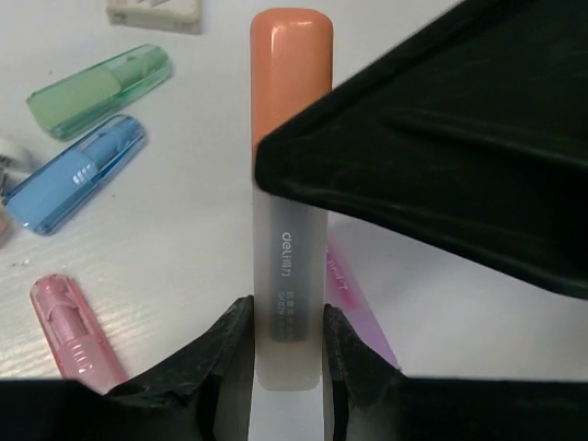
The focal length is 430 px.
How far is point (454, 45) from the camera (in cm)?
8.3
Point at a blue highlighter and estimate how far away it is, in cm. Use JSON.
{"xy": [47, 197], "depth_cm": 22.2}
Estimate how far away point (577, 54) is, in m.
0.079
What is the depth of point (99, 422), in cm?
4.3
